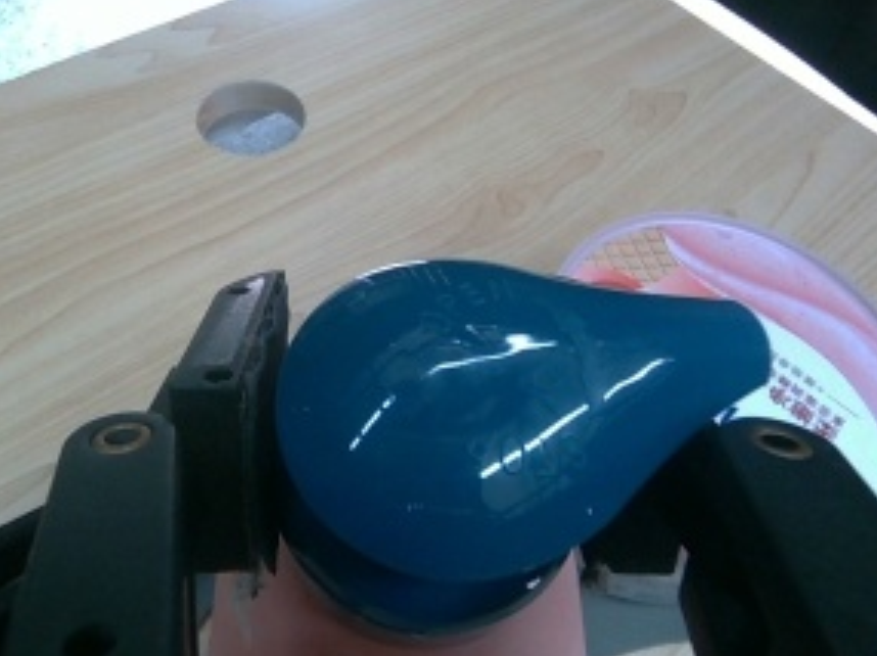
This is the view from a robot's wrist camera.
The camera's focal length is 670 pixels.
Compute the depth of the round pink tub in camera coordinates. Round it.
Somewhere near 7 in.
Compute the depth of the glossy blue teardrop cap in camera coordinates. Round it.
Somewhere near 3 in.
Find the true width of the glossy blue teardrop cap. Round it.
I'd estimate 2 in.
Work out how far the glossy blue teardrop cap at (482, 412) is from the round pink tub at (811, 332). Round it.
Close to 6 in.
